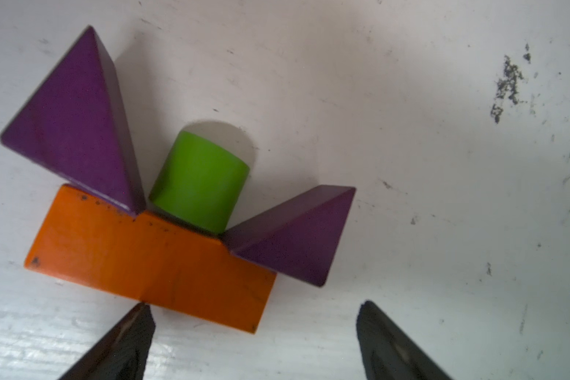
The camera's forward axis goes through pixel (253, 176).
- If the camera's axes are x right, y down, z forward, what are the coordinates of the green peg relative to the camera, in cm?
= (-2.2, 0.2, 9.6)
